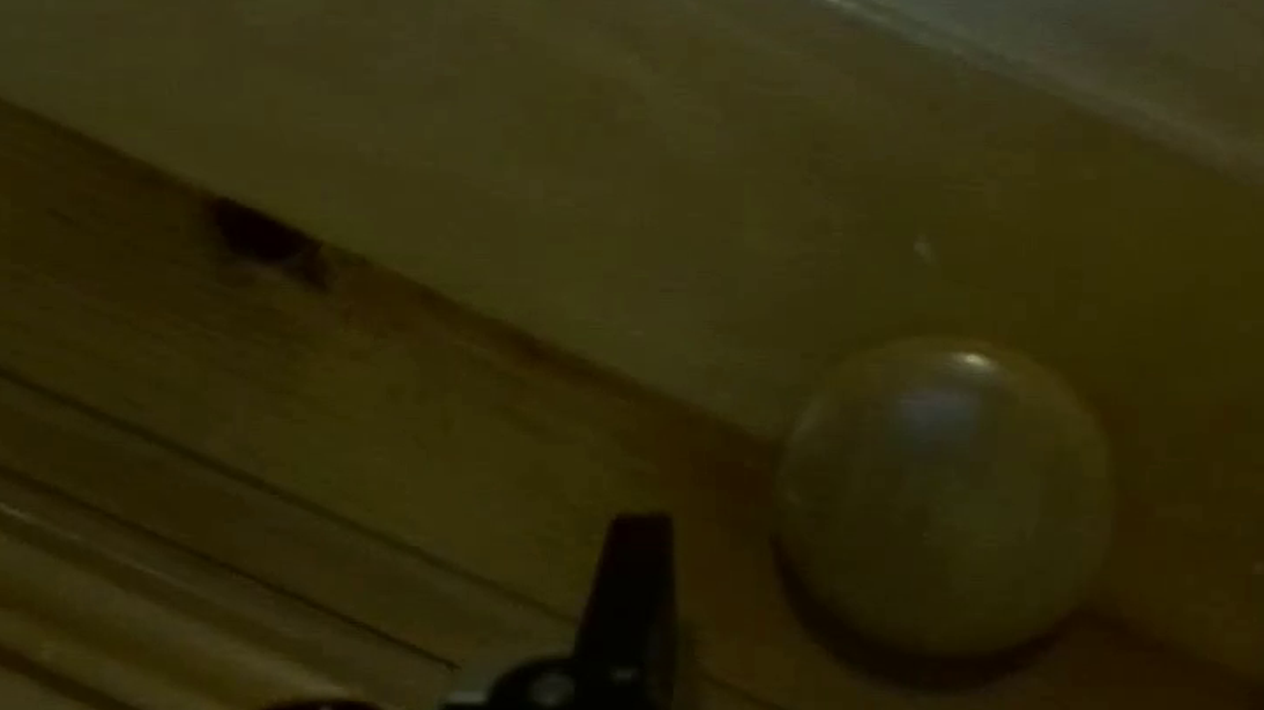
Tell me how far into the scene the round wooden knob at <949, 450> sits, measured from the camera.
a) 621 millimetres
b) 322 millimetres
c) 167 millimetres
c
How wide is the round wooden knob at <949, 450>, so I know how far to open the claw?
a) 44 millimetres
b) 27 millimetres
a
